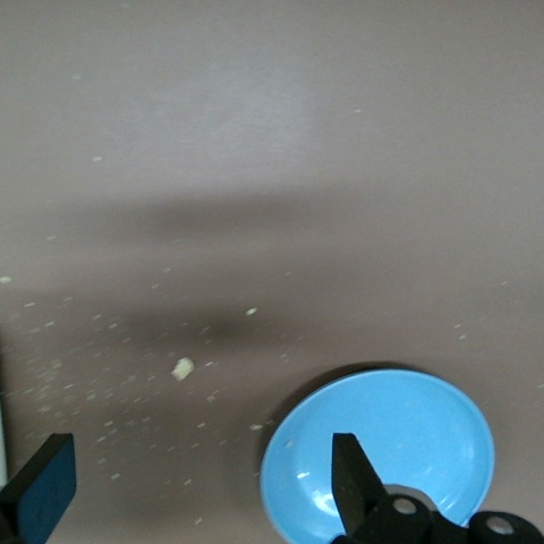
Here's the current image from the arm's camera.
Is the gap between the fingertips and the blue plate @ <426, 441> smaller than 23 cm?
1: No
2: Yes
1
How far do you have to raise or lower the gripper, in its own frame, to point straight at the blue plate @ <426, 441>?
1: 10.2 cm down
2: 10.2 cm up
1
